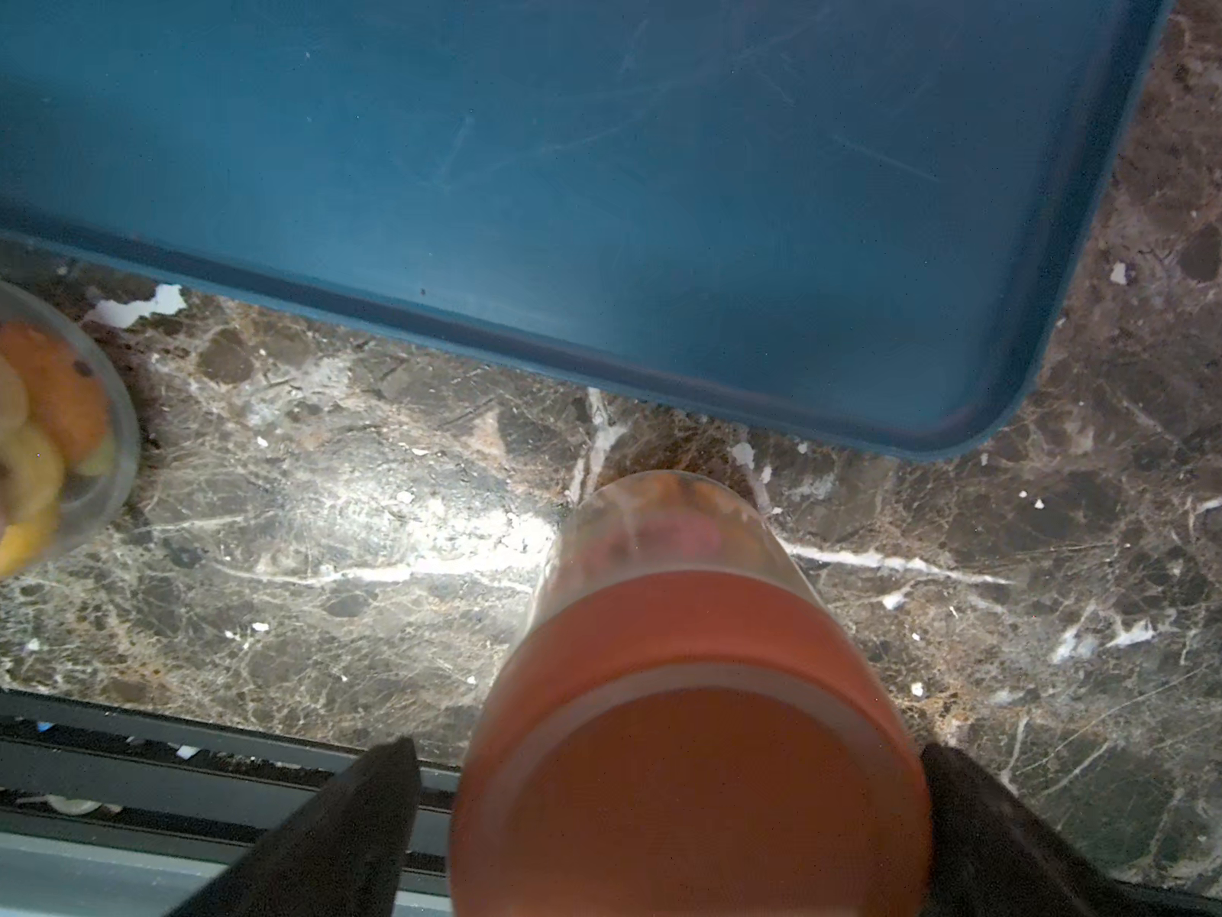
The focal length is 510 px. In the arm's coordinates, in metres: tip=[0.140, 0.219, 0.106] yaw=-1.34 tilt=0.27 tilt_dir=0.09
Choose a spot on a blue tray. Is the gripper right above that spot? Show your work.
Blue tray: pixel (651, 160)
Going straight down, the gripper lands at: (666, 764)
Offset right in the picture ≈ -0.003 m
Offset up in the picture ≈ 0.125 m
Picture right, in the arm's axes = (cos(yaw), sin(yaw)) = (cos(-1.34), sin(-1.34)) = (0.229, -0.973)
Picture up, in the arm's axes = (-sin(yaw), cos(yaw)) = (0.973, 0.229)
Move = offset right × picture right + offset up × picture up = -0.003 × (0.229, -0.973) + 0.125 × (0.973, 0.229) = (0.121, 0.032) m
Target = tip + move = (0.140, 0.219) + (0.121, 0.032) = (0.261, 0.251) m
Length of the move = √(0.121² + 0.032²) = 0.125 m
Lined up (within 0.02 m)? 0.125 ≥ 0.02, so no
